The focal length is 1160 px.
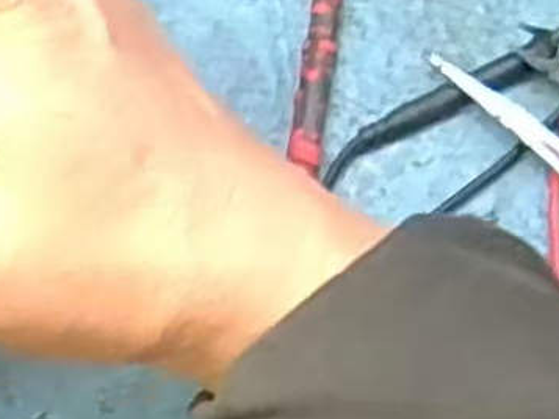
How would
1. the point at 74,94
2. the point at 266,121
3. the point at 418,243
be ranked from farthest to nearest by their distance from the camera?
the point at 266,121 → the point at 418,243 → the point at 74,94

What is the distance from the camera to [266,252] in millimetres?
246

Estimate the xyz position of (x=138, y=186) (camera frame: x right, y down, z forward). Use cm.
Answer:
(-2.7, -0.4, 23.2)

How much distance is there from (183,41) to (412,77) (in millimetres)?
74

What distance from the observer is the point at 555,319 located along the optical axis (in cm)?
26.6

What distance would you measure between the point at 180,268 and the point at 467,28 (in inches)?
6.60

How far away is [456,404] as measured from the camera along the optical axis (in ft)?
0.801

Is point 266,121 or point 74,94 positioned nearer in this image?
point 74,94

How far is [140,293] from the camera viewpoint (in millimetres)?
234

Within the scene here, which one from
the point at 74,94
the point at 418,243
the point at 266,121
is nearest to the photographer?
the point at 74,94

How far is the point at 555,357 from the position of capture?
0.849 feet

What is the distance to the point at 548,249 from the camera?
340mm

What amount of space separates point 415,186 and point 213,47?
80mm

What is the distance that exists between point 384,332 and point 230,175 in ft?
0.152

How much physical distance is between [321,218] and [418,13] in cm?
13.6

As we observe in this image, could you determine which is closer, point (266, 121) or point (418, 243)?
point (418, 243)

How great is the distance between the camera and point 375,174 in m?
0.357

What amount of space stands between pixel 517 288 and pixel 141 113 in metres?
0.095

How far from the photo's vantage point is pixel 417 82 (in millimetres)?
363

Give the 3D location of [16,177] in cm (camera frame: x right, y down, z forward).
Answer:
(-4.8, -0.6, 22.1)

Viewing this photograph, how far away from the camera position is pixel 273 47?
0.374 m

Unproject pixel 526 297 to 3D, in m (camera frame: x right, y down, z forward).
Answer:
(0.058, 0.021, 0.265)
